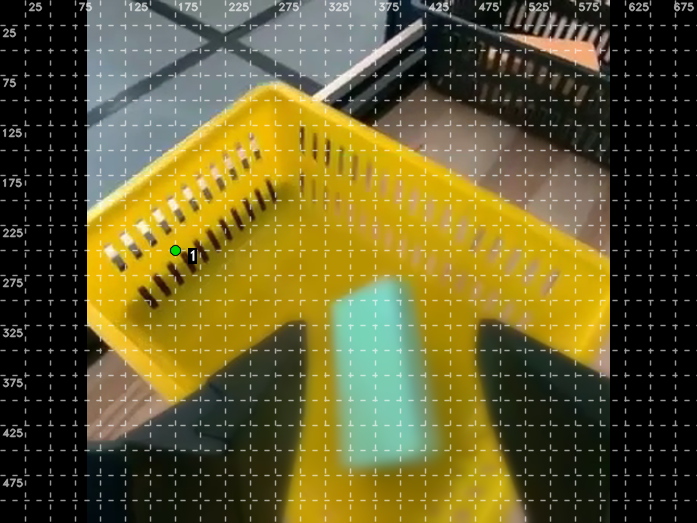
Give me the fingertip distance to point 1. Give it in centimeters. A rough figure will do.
11 cm in a straight line.

